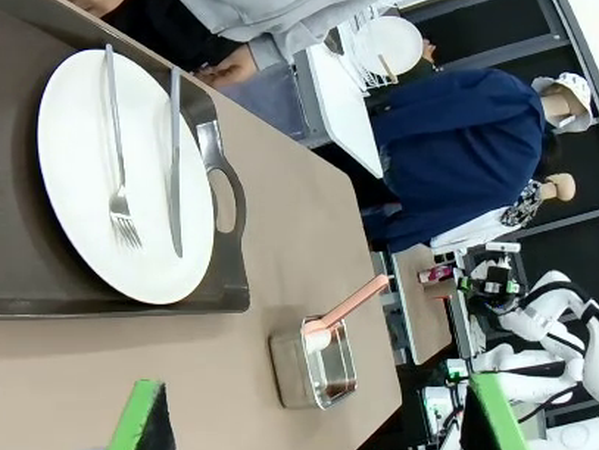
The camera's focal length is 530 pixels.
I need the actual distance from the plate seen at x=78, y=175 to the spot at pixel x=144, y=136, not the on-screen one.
roughly 11.7 centimeters
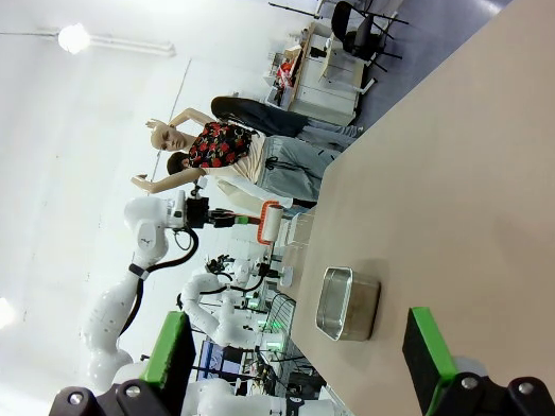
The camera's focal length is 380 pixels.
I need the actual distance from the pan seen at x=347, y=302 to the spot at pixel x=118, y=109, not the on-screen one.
roughly 433.5 centimeters
